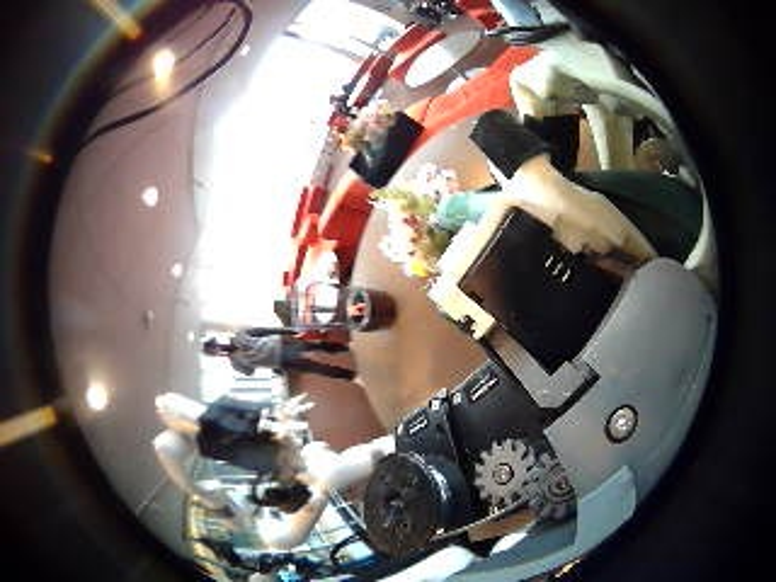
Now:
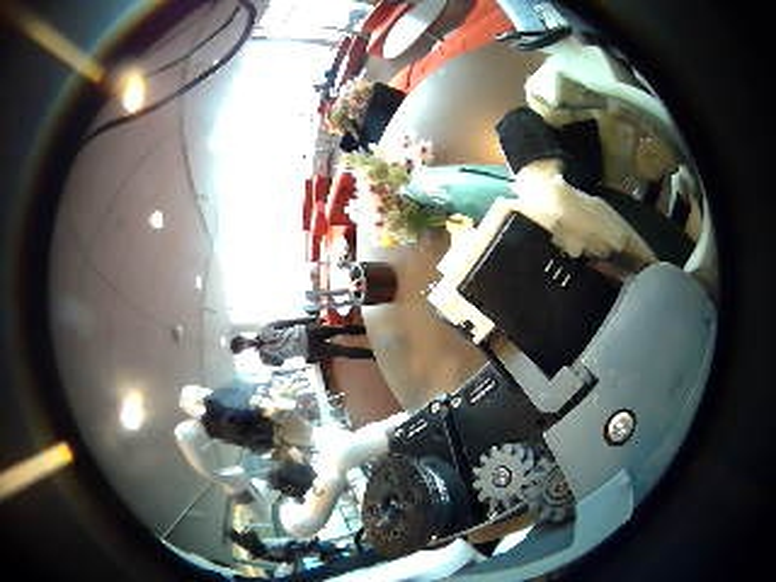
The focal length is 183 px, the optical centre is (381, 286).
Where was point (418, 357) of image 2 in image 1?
[410, 384]
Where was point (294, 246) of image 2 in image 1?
[277, 251]
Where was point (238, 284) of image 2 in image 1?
[216, 280]
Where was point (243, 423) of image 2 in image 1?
[238, 443]
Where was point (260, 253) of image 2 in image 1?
[244, 252]
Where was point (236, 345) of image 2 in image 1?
[209, 347]
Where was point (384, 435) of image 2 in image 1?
[369, 456]
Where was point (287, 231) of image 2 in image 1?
[274, 235]
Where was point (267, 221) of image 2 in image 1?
[257, 222]
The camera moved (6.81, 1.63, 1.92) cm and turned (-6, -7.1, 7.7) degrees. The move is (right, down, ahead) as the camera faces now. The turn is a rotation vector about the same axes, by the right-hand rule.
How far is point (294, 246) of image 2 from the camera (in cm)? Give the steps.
Same point in image 1: (277, 251)
Lens distortion: too large to triangulate
Depth ≈ 461.1 cm
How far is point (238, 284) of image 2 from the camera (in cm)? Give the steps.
Same point in image 1: (216, 280)
Lens distortion: too large to triangulate
Depth ≈ 413.0 cm
